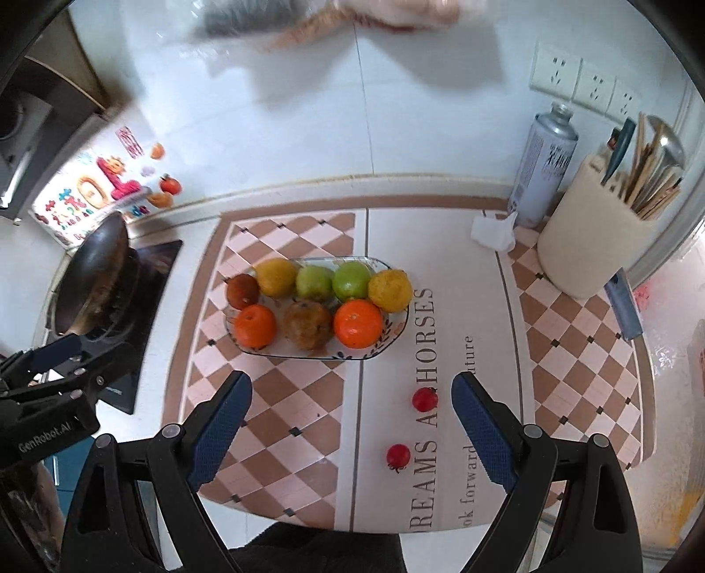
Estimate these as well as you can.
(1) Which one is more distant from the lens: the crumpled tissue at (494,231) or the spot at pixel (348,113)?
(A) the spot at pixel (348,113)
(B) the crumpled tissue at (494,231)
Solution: (B)
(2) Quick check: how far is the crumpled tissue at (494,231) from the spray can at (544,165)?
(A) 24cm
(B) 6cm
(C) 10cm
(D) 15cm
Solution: (D)
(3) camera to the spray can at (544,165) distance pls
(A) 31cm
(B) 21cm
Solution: (A)
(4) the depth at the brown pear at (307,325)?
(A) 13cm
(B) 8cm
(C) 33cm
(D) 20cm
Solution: (C)
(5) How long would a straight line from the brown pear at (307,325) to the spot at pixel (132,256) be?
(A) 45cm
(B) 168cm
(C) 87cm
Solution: (A)
